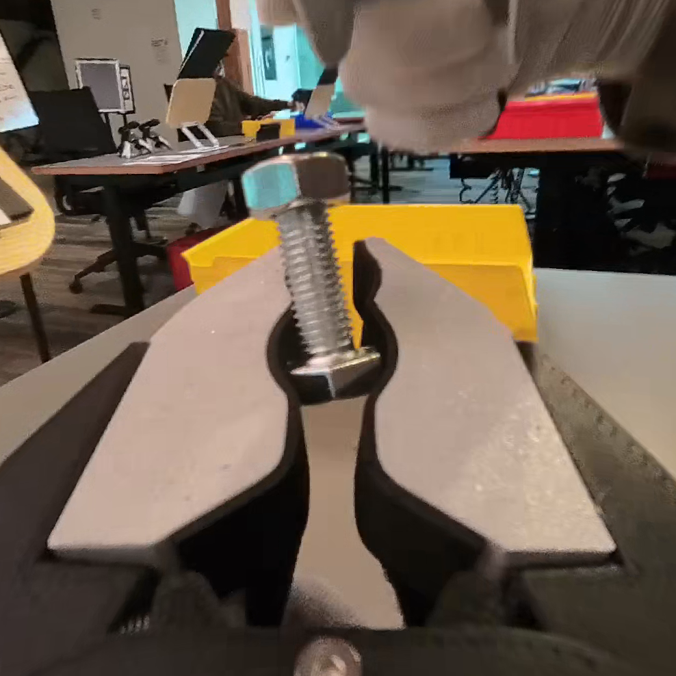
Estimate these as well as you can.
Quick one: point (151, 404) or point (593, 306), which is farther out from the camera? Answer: point (593, 306)
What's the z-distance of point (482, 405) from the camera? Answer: 0.083 m
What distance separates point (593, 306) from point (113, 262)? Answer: 3.455 m
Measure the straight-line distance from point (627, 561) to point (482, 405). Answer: 0.026 m
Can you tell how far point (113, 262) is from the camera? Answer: 3.529 m
